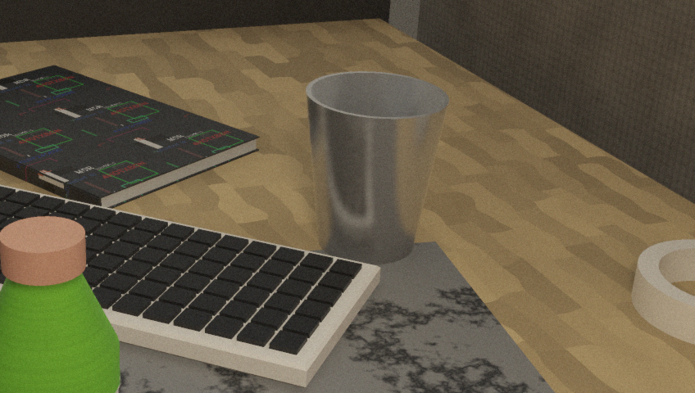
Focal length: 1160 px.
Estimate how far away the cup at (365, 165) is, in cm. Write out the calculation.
Physical span ≈ 7.8 cm
Edges: (310, 153), (430, 179)
Apparent span = √((430 − 310)² + (179 − 153)²) = 123 px
Distance = focal length × physical span ÷ apparent span = 1160 × 7.8 ÷ 123 = 73.6 cm
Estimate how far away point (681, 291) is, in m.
0.694
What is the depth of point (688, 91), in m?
0.959
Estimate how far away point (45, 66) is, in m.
1.076
